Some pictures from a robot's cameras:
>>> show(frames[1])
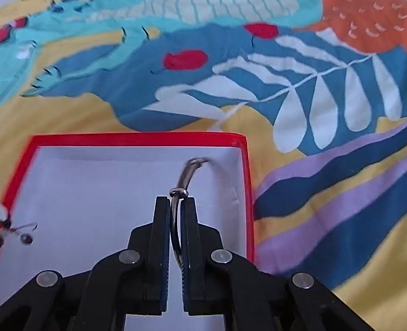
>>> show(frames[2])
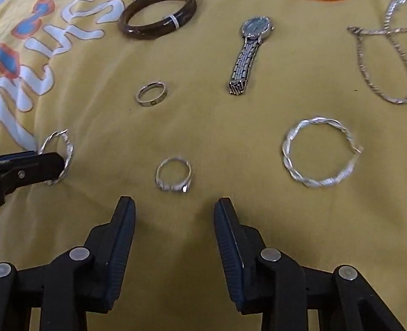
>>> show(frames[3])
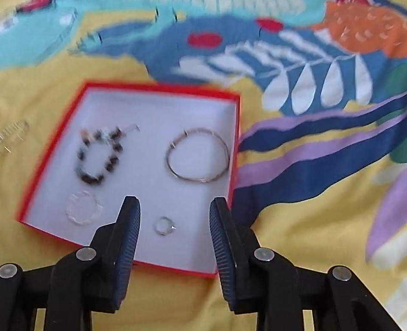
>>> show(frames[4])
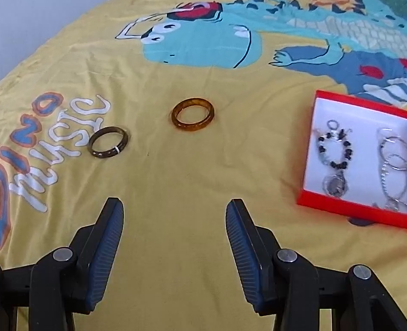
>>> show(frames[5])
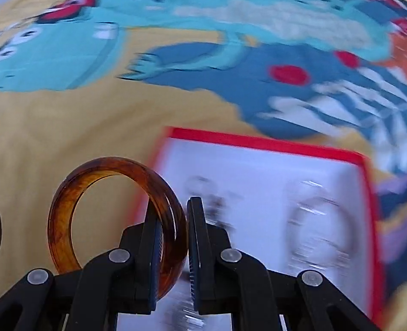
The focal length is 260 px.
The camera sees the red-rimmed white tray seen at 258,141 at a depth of 246 millimeters.
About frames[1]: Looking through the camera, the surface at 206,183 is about 228 millimeters away.
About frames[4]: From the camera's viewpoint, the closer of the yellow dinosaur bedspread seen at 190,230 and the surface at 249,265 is the surface at 249,265.
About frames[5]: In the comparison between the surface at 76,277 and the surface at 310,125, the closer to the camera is the surface at 76,277.
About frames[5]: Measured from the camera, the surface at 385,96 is 333 millimeters away.
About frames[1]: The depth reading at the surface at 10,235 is 191 millimeters.
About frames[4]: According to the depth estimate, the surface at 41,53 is 799 millimeters from the camera.
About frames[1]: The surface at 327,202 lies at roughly 201 millimeters from the camera.
